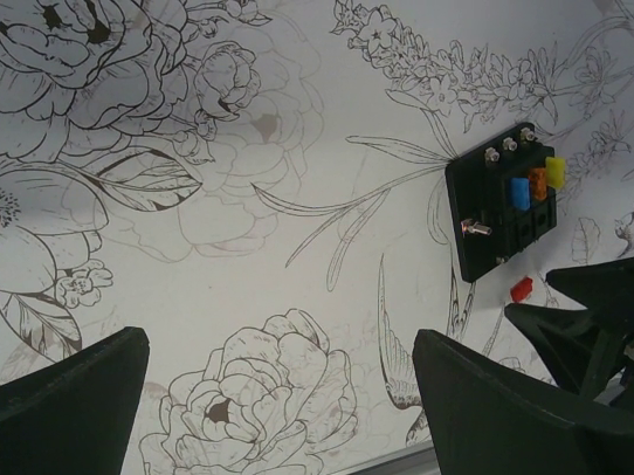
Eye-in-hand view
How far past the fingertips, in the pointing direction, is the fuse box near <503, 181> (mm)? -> 135 millimetres
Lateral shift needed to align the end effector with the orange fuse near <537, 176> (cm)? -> 15.6 centimetres to the right
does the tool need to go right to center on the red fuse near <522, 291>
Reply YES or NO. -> YES
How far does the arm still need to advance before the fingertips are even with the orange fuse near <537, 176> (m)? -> 0.138 metres
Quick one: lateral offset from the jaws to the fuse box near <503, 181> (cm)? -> 13.5 centimetres to the right
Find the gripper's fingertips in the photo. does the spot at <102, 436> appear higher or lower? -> lower
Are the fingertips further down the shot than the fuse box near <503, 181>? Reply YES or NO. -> YES
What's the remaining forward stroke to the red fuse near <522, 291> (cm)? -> 13.2 centimetres
